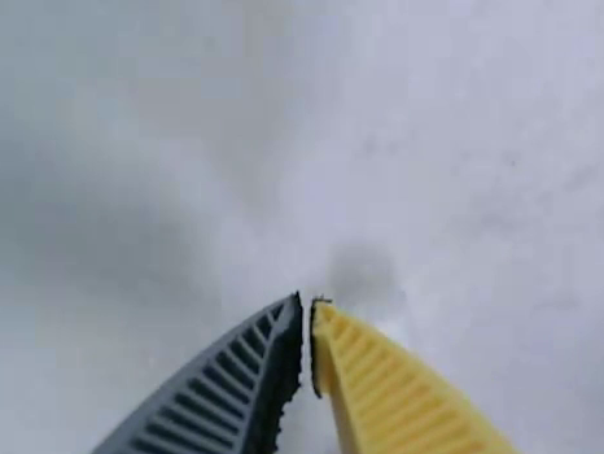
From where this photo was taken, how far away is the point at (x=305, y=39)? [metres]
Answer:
Roughly 0.137 metres from the viewpoint.
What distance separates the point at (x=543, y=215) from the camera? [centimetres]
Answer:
Around 15.2 centimetres.
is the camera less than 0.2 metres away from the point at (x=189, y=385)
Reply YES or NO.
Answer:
YES
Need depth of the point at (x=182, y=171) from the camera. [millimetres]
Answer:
Roughly 157 millimetres from the viewpoint.
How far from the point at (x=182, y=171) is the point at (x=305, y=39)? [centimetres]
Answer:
roughly 4.8 centimetres
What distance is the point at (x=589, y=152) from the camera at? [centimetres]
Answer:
Looks like 14.4 centimetres.
